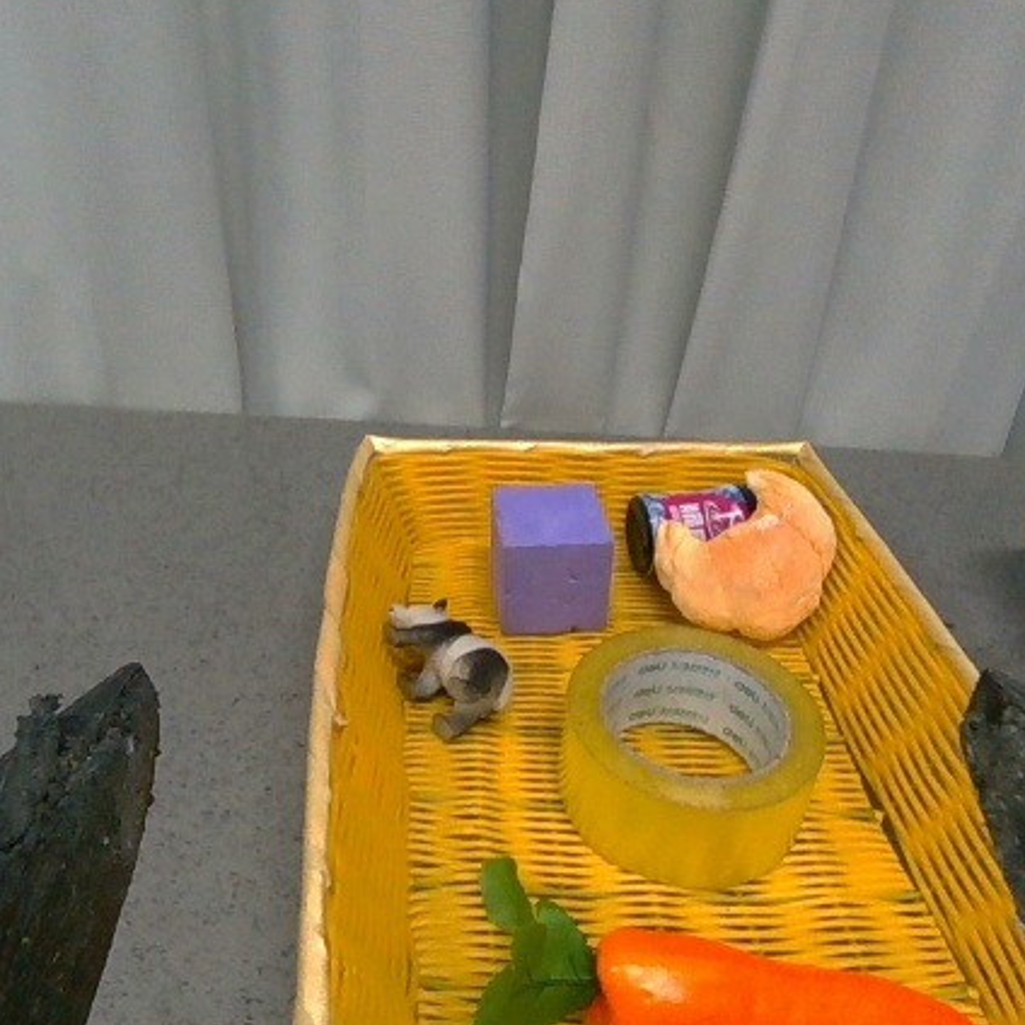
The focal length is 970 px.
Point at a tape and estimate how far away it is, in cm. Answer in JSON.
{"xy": [687, 830], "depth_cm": 37.6}
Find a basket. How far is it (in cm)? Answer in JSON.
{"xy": [890, 885], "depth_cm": 39.9}
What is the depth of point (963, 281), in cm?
66.5
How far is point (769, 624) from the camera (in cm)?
50.3
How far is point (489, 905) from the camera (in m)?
0.376
